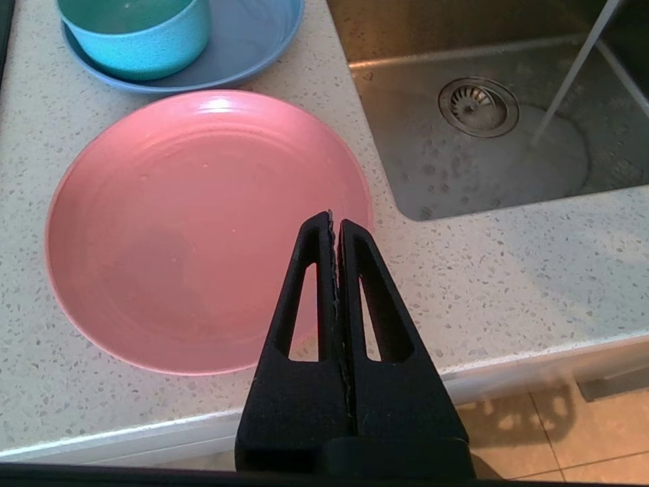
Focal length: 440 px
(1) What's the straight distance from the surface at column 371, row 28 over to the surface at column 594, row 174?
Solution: 373 millimeters.
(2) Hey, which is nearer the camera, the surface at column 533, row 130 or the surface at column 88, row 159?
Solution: The surface at column 88, row 159.
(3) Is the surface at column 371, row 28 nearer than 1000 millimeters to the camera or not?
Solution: Yep.
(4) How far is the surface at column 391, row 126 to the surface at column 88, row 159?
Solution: 457 millimeters.
